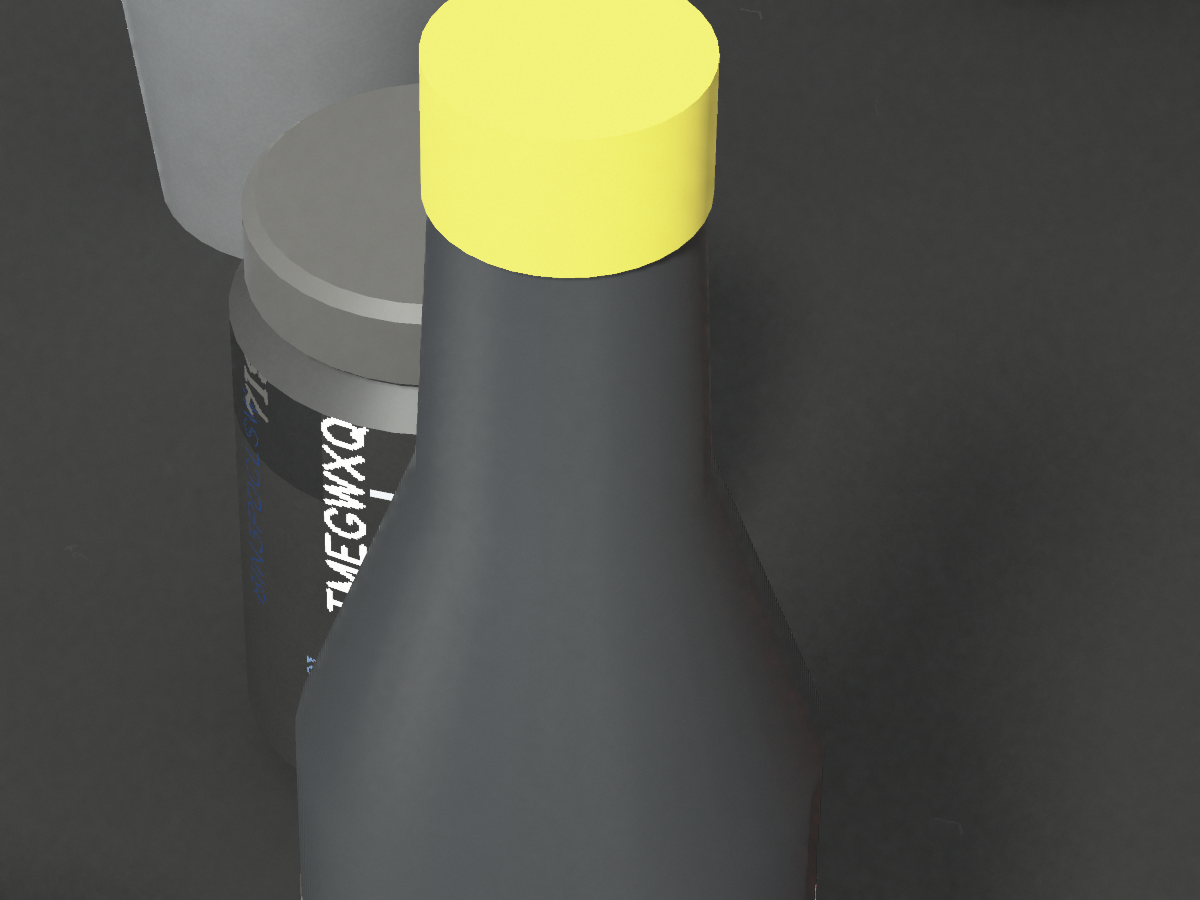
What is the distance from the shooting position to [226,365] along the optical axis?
2.541 feet

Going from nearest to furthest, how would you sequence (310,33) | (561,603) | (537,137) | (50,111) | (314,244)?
1. (537,137)
2. (561,603)
3. (314,244)
4. (310,33)
5. (50,111)

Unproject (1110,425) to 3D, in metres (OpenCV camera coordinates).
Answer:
(0.087, -0.004, 0.766)

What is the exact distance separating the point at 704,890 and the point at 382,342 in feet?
0.521

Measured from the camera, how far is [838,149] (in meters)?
0.825

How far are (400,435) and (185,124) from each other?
0.161 metres

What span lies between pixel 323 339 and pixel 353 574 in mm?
41

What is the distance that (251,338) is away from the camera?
0.648m

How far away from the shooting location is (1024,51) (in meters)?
0.850

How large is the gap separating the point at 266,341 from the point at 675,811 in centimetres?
18.0

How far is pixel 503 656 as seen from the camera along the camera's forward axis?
47.5 centimetres

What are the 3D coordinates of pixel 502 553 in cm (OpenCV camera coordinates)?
(-1.0, 1.1, 47.1)

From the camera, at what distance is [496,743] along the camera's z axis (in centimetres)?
47.8

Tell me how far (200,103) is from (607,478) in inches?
12.71

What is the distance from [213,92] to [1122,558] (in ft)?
0.572

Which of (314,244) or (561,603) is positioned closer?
(561,603)

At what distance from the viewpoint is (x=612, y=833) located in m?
0.482

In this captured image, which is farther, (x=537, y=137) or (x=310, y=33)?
(x=310, y=33)

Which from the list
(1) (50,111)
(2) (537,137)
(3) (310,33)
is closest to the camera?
(2) (537,137)

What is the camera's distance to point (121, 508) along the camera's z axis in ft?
2.445

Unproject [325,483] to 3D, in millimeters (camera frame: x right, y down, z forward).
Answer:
(-40, 5, 646)

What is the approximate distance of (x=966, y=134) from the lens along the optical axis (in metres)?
0.829
